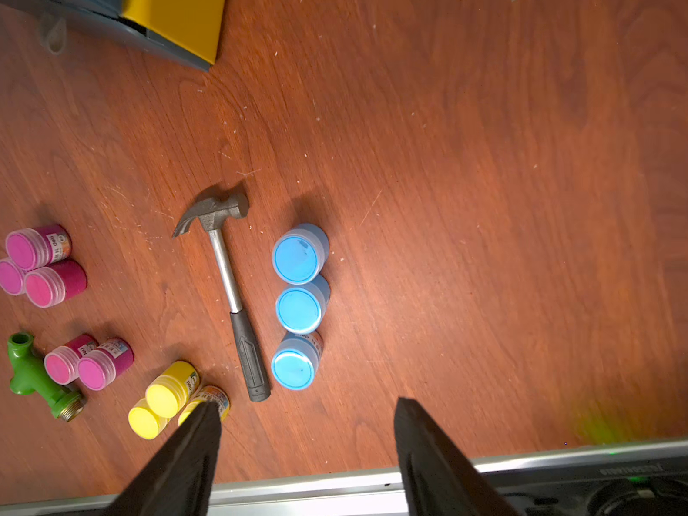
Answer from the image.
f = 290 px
What depth would a depth sensor at the camera report for the shut yellow drawer at <176, 24> in centimetres? Number only.
Answer: 14.1
Estimate the distance between the camera and the surface at <431, 408>. Use centimetres. Number only.
Answer: 23.8
What's the distance from my viewpoint to the surface at <356, 425> in centimetres? Number only.
Answer: 25.4
Is distance camera to the surface at <123, 242> smaller than 12 centimetres? Write 1 for yes and 0 for no.
Answer: 0
Along the viewing direction, how far away is the surface at <636, 395> in centimetres? Number only.
Answer: 21.4
What's the depth of the surface at <430, 308> in this frame in centimetres? Number only.
Answer: 21.6
